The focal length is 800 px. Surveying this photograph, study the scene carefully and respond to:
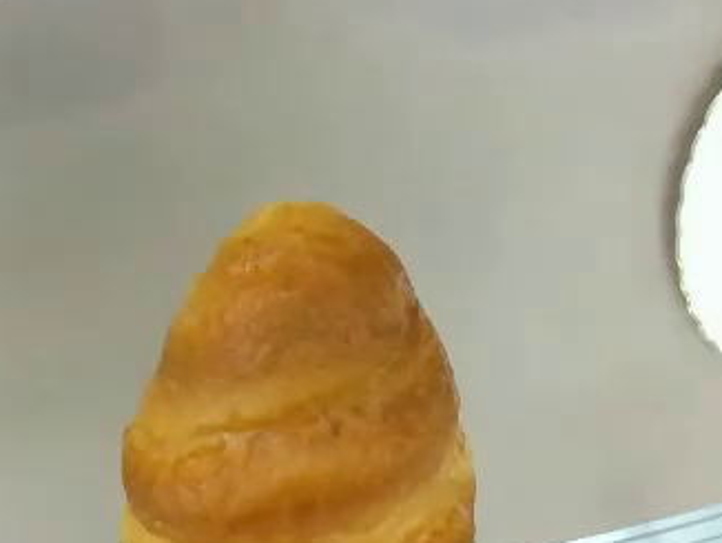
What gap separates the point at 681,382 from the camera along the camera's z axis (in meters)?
0.459

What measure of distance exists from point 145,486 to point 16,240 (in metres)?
0.312

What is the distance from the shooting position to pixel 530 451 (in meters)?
0.467

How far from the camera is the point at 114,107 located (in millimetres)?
354

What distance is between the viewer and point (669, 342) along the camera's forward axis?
445mm

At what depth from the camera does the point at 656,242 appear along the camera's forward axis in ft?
1.369

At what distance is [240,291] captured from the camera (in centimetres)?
9.9

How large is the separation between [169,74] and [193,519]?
0.955ft

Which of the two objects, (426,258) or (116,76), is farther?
(426,258)

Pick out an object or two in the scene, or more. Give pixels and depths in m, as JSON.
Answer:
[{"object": "bread", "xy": [297, 479], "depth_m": 0.094}]

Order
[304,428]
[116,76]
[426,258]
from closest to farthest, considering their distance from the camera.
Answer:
1. [304,428]
2. [116,76]
3. [426,258]

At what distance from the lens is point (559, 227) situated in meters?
0.408

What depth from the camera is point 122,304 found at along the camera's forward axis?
1.301 ft

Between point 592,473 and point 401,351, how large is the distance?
420 mm

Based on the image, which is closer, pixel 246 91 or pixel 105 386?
pixel 246 91

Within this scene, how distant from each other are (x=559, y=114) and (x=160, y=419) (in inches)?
12.70

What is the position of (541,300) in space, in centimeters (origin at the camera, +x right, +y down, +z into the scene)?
(9.7, 1.4, 42.4)

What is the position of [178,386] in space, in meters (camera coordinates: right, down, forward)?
(-0.023, 0.015, 0.100)
